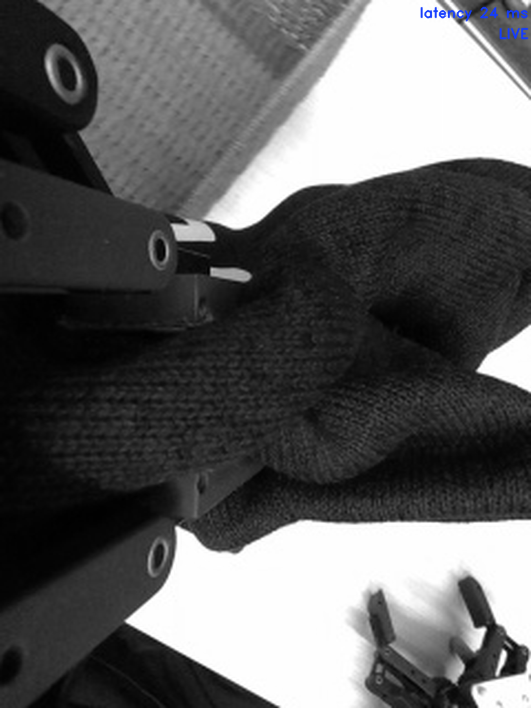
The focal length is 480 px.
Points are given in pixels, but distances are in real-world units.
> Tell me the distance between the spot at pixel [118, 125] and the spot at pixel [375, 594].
~459 mm.
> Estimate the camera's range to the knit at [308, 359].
~87 mm.
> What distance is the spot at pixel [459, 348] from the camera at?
~154 mm.
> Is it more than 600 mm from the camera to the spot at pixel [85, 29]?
No.
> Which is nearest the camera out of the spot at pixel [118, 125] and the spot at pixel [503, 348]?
The spot at pixel [118, 125].
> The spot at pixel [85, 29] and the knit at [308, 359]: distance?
~393 mm.
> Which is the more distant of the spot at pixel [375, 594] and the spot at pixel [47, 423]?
The spot at pixel [375, 594].
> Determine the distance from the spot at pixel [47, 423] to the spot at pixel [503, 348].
~478 mm.
